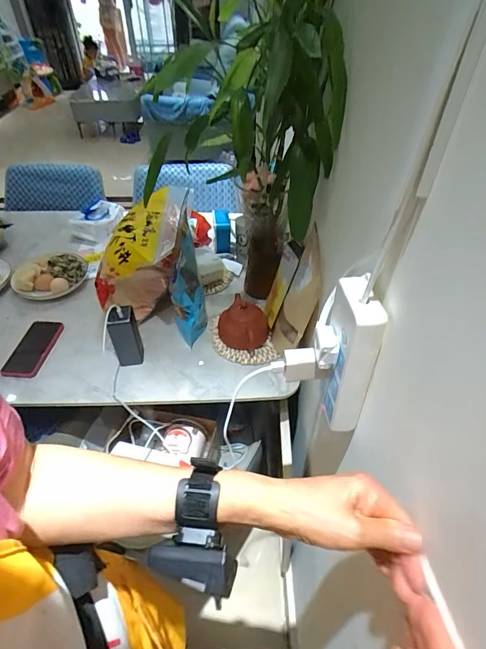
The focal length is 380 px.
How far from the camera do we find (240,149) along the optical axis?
699mm

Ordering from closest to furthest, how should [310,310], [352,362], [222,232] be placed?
[352,362], [310,310], [222,232]

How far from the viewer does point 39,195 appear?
4.484ft

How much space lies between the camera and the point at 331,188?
607 mm

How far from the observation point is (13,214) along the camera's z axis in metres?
1.257

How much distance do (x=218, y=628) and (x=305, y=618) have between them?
26.2 cm

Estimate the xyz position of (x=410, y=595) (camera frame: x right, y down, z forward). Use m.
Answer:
(0.130, 0.210, 0.291)

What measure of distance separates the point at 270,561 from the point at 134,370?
795 mm

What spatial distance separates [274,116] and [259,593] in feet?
4.151

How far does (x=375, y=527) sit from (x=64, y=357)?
0.742 m

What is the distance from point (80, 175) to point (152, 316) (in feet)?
2.534

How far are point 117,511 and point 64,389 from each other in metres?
0.523

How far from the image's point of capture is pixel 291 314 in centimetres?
73.6

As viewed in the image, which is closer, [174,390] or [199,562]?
[199,562]

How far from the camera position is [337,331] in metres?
0.415

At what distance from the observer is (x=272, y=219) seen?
0.807 meters

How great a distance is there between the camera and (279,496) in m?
0.311

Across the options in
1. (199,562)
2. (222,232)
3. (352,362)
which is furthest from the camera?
(222,232)

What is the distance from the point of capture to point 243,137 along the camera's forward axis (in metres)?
0.654

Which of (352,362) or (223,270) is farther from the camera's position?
(223,270)

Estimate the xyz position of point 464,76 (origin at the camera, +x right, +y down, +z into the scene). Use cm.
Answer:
(13.7, -15.3, 23.3)

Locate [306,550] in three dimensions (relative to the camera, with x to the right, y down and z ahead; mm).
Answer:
(181, 648, 1079)

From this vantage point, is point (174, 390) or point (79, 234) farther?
point (79, 234)
